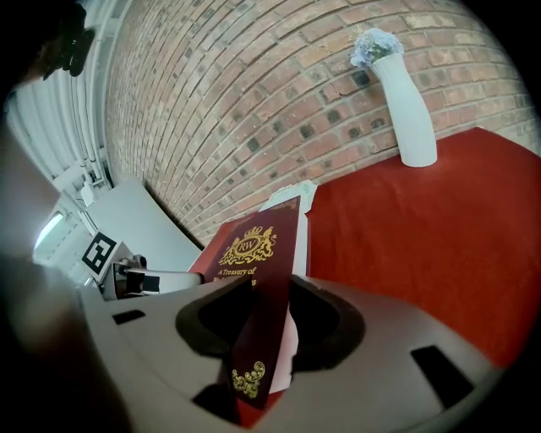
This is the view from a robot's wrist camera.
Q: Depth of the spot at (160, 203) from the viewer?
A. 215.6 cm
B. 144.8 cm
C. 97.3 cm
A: C
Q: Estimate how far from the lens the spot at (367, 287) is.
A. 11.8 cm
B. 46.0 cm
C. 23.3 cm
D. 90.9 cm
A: A
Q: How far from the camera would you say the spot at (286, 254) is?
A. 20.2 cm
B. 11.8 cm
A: B
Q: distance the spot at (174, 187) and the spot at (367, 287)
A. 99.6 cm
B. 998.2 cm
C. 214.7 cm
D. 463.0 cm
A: A
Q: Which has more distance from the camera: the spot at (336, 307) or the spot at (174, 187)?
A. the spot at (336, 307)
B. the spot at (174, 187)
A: B
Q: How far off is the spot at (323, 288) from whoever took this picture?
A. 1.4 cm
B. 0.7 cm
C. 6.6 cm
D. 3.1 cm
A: C
